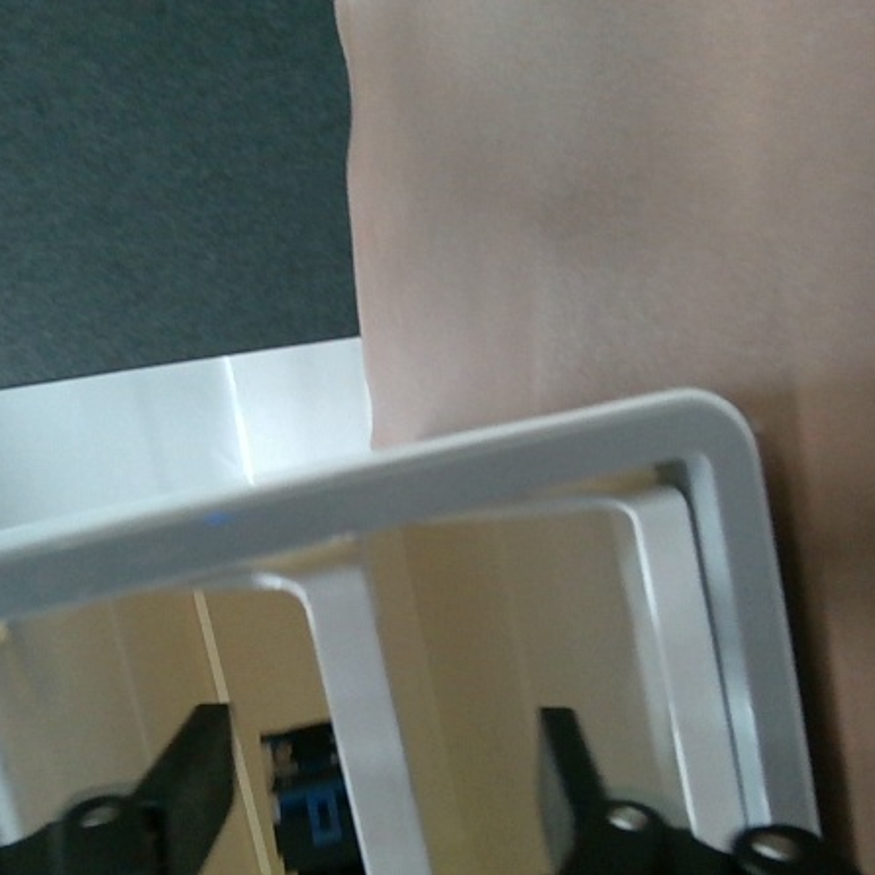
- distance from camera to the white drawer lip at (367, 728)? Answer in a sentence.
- The camera is 134 mm from the white drawer lip at (367, 728).
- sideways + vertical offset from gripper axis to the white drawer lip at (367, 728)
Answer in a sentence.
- Shift 1 mm to the left and 21 mm up.
